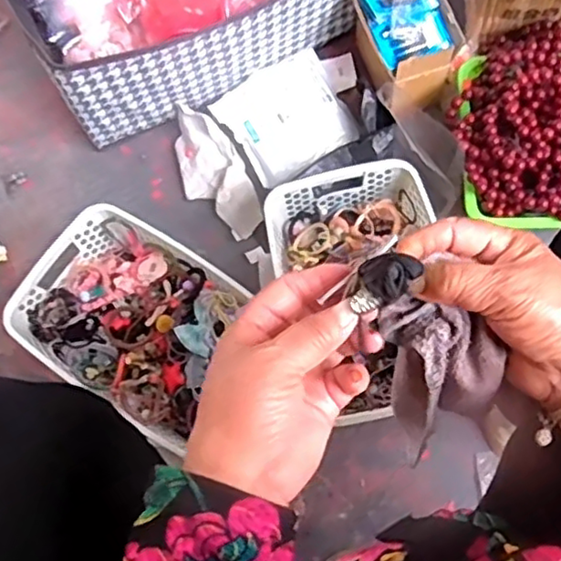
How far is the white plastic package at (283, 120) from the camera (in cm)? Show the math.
Edges: (227, 132), (329, 70)
Physical span ≈ 15.9 cm
Span in pixels = √((329 − 227)² + (132 − 70)²) = 119 px
Focal length ≈ 650 px
Depth = focal length × physical span / span in pixels = 650 × 15.9 / 119 = 86.8 cm
